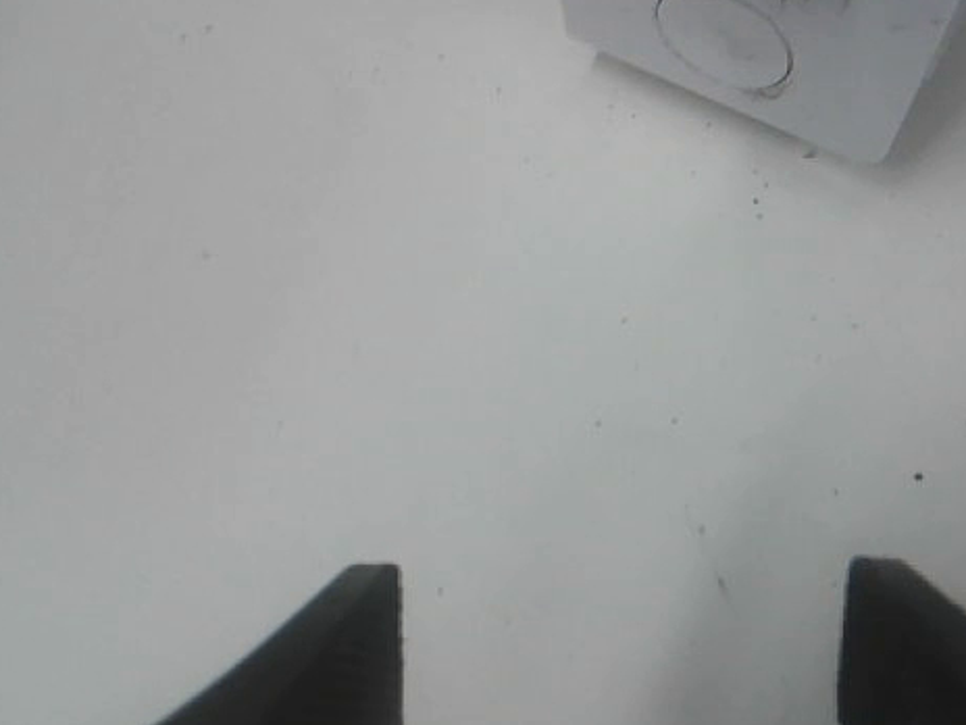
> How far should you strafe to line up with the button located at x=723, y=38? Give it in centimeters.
right by 3 cm
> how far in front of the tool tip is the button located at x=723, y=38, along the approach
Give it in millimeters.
roughly 152 mm
